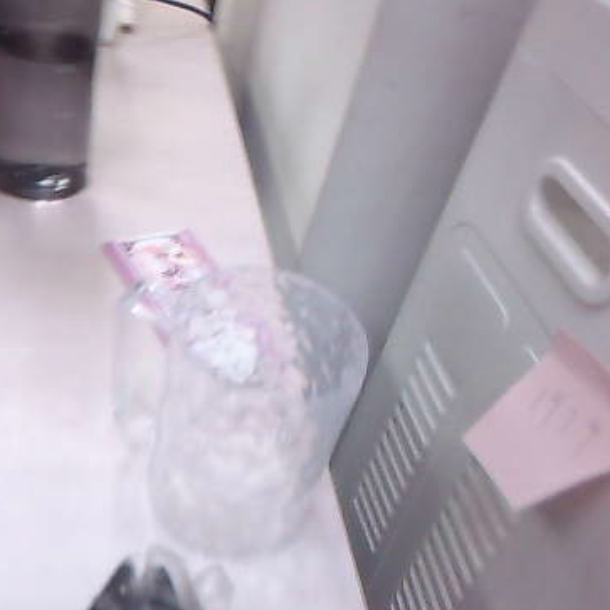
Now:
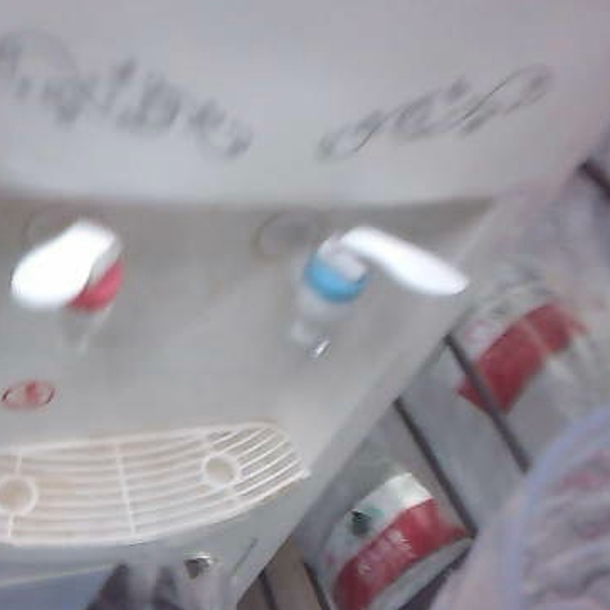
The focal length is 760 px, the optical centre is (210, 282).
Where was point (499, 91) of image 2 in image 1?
out of view
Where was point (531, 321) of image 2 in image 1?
out of view
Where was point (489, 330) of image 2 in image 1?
out of view
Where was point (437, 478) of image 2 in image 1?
out of view
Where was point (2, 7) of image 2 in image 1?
out of view
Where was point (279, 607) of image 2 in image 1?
out of view
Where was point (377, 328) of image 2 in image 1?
out of view
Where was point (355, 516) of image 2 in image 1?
out of view
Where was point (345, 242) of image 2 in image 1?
out of view
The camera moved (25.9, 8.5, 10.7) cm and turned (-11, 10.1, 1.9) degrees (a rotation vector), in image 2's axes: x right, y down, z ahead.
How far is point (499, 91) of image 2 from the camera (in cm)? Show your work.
In image 1: out of view, so can't triangulate
Estimated depth ≈ 26.4 cm
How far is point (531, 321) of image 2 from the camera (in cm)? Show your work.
In image 1: out of view, so can't triangulate
Estimated depth ≈ 66.6 cm
